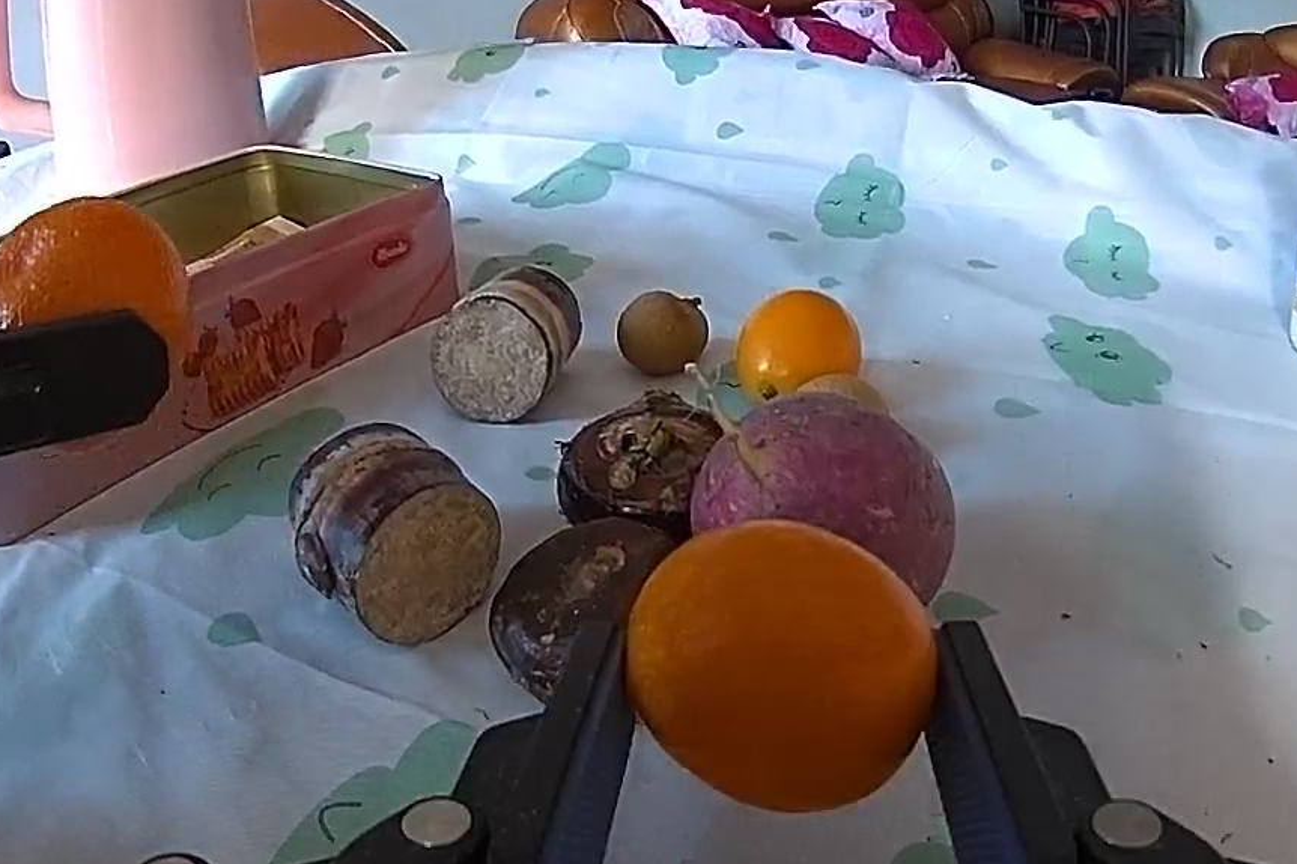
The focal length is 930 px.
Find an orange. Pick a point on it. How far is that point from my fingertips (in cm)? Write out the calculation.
Where the fingertips would meet: at (780, 662), depth ≈ 12.9 cm
Orange: at (781, 658), depth ≈ 10.0 cm
Forward = object depth − fingertip depth = 10.0 − 12.9 = -2.9 cm
Right of the fingertips ≈ 0.0 cm
Down from the fingertips ≈ -0.9 cm
Straight-line distance = √(forward² + right² + down²) = √((-2.9)² + 0.0² + (-0.9)²) = 3.0 cm
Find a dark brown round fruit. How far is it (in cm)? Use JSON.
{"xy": [574, 583], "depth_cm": 16.5}
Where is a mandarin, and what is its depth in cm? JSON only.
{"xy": [80, 258], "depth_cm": 11.8}
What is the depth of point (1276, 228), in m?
0.39
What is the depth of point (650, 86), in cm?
48.6
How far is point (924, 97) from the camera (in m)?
0.45
